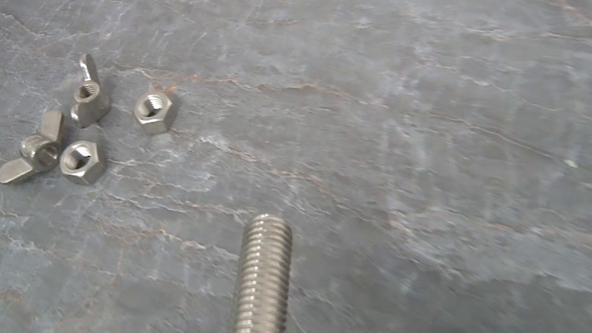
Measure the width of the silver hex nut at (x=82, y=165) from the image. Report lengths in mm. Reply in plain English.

The real-world width of the silver hex nut at (x=82, y=165) is close to 28 mm.

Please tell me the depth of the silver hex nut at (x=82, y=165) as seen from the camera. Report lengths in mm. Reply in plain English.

The range from the camera to the silver hex nut at (x=82, y=165) is 228 mm.

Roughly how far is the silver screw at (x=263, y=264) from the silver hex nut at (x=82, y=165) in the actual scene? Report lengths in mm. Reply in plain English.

The distance from the silver screw at (x=263, y=264) to the silver hex nut at (x=82, y=165) is 172 mm.

